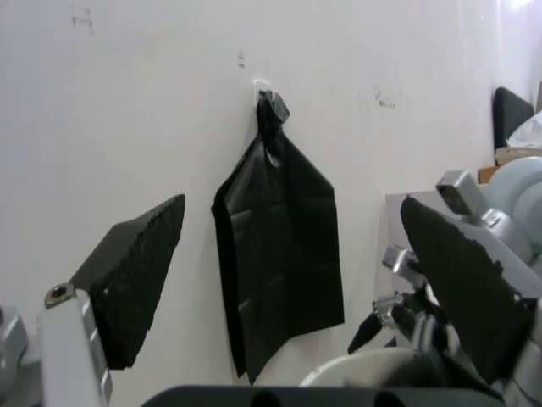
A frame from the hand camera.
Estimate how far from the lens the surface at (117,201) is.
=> ~16.3 inches.
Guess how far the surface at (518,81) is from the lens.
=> ~71.9 inches.
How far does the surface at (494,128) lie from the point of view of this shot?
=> ~64.7 inches.
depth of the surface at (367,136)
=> ~32.8 inches.
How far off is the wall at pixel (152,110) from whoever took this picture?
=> ~17.9 inches.
